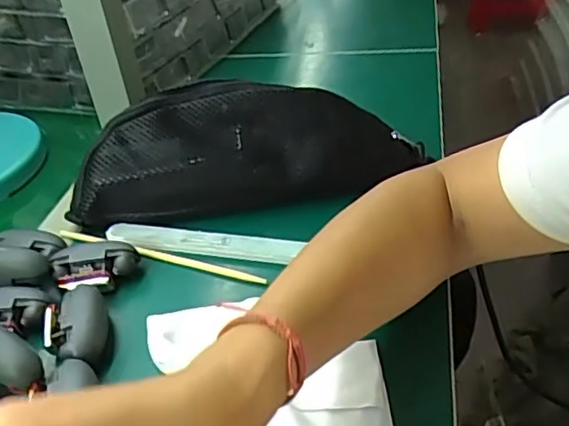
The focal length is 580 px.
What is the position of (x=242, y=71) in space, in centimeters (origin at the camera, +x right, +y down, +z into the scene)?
(-5.6, -18.8, 77.8)

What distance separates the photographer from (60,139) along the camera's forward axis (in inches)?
27.92

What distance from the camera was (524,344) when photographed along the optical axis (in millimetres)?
1191

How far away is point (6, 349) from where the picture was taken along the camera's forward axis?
0.343m

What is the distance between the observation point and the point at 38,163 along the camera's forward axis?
59.1 centimetres

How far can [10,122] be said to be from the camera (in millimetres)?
633

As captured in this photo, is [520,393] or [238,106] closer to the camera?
[238,106]

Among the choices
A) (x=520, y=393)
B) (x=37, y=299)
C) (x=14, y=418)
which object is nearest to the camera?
(x=14, y=418)

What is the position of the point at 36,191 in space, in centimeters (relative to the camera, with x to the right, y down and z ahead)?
(-31.7, -2.7, 74.4)

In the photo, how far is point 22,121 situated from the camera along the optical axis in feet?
2.090

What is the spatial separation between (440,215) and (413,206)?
0.017 metres

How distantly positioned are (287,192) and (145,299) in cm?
14.1

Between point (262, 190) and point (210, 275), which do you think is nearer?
point (210, 275)

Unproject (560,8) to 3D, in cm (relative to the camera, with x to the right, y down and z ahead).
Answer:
(86.7, -64.2, 183.3)

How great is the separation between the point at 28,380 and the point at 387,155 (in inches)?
12.40

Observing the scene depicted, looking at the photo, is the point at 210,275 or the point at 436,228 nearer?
the point at 436,228

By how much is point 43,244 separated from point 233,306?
0.161 m

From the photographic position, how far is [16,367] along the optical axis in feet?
1.121

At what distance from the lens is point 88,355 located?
0.359 metres

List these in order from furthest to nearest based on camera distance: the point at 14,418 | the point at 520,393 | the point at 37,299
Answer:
the point at 520,393 > the point at 37,299 > the point at 14,418

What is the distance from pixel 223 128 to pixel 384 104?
335mm

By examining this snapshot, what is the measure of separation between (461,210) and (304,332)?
0.438ft

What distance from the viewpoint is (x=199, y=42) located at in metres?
0.719
